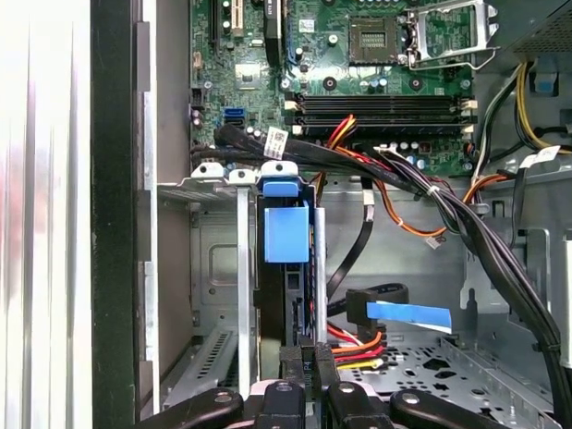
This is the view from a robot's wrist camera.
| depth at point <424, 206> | 331mm. |
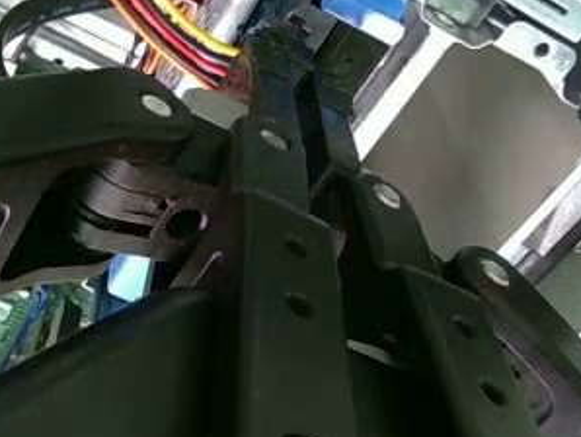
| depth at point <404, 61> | 166mm. |
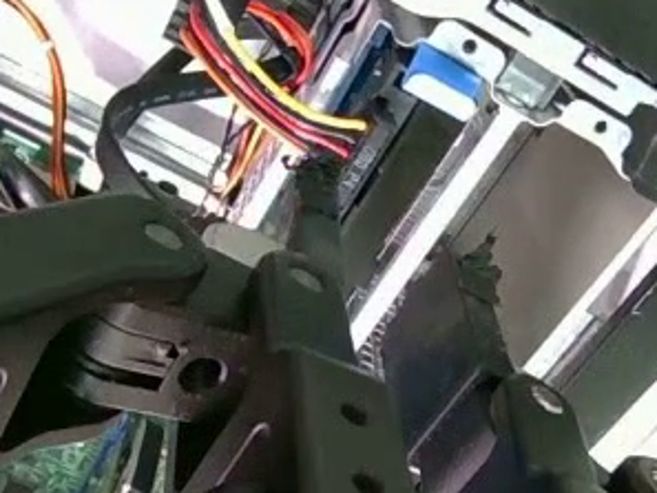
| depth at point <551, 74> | 203mm. |
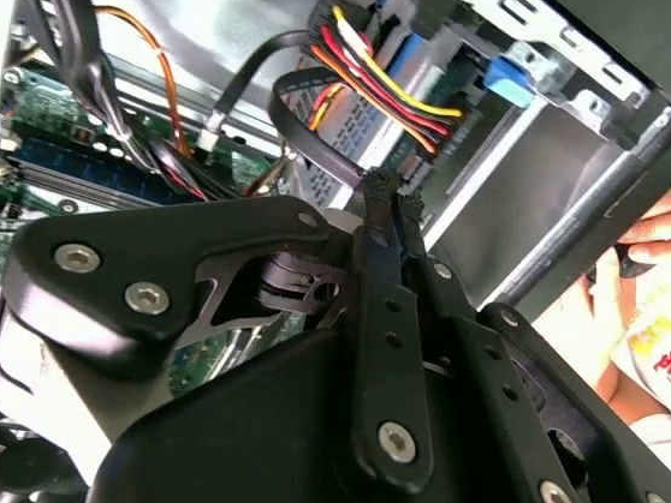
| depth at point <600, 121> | 174mm. |
